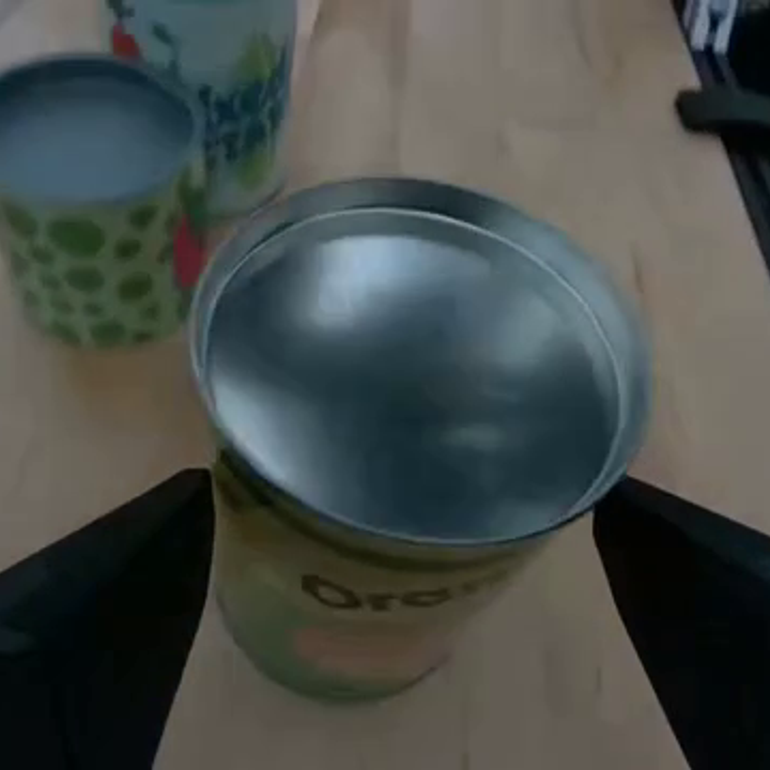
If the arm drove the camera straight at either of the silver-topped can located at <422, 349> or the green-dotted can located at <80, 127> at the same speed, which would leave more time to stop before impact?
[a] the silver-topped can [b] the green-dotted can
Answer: [b]
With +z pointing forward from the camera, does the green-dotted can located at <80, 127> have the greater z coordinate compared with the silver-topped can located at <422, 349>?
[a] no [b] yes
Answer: [b]
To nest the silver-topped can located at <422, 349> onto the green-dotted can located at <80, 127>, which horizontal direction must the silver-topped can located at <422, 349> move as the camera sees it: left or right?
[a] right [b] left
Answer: [b]
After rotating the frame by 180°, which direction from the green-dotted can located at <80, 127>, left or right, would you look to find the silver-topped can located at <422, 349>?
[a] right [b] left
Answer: [b]
